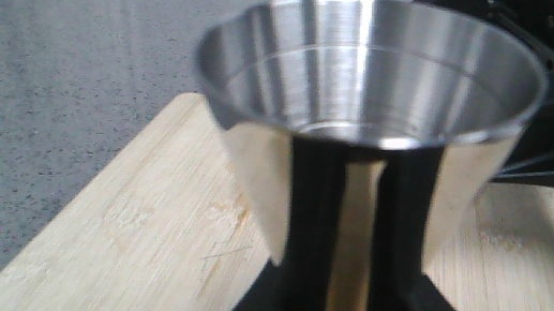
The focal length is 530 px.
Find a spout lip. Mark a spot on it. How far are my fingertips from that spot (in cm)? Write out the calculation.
Where the fingertips would meet: at (341, 286), depth ≈ 11.6 cm
Spout lip: at (227, 28), depth ≈ 8.0 cm
Ahead = object depth - fingertip depth = 8.0 - 11.6 = -3.6 cm
Right of the fingertips ≈ -1.7 cm
Down from the fingertips ≈ -4.9 cm
Distance = √(ahead² + right² + down²) = √((-3.6)² + (-1.7)² + (-4.9)²) = 6.3 cm
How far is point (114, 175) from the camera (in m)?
0.247
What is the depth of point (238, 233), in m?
0.222
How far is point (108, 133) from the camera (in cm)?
31.0
